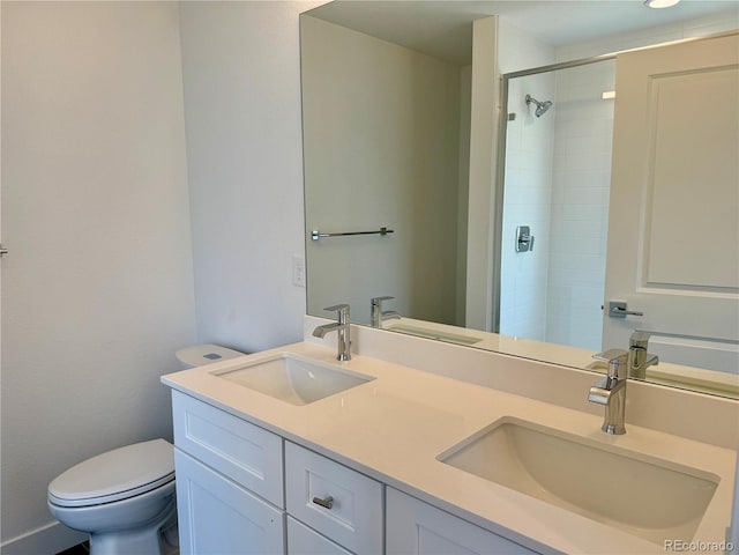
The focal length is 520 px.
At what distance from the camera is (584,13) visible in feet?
4.07

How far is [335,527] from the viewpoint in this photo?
1.09m

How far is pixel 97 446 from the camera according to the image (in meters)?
2.22

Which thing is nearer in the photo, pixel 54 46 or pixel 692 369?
pixel 692 369

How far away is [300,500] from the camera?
1169 mm

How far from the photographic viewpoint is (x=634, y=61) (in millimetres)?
1179

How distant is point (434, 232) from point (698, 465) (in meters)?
0.92

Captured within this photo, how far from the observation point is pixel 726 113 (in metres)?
1.06

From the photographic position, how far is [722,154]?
3.53 feet

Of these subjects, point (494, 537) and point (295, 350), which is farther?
point (295, 350)

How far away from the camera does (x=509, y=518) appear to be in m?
0.83

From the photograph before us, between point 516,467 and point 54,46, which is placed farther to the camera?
point 54,46

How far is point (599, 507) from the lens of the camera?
108 cm

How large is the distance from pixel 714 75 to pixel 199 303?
2.14 metres

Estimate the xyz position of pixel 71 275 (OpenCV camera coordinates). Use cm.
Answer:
(-119, -1, 209)

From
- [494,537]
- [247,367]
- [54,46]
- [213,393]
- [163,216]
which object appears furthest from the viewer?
[163,216]

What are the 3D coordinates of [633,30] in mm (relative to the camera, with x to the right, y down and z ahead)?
(589, -550, 1170)

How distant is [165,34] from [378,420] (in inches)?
77.8

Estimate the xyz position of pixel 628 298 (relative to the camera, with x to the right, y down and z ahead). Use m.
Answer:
(0.61, 0.05, 1.24)

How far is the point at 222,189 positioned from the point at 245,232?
238 millimetres

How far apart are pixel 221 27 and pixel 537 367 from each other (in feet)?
5.85

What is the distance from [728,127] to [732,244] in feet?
0.78

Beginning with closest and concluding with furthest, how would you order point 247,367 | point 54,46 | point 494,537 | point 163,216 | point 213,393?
point 494,537 → point 213,393 → point 247,367 → point 54,46 → point 163,216
